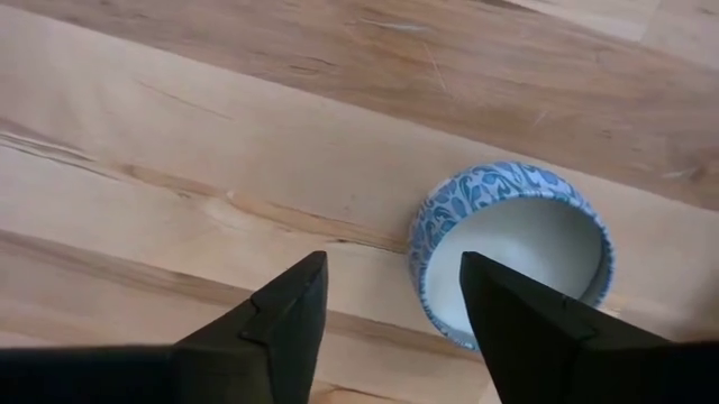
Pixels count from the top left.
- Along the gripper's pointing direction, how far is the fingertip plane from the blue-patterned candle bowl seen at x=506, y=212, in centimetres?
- Approx. 0.6 centimetres
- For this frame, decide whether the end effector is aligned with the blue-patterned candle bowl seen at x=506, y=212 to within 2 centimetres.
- No
